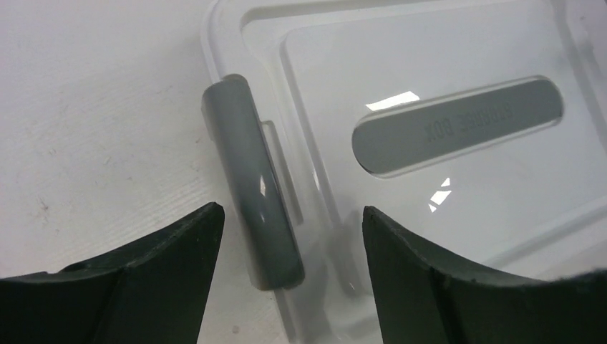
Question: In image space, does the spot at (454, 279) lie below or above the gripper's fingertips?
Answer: below

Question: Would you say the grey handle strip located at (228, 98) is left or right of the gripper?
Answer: left

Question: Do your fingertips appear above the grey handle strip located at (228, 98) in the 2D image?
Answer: no

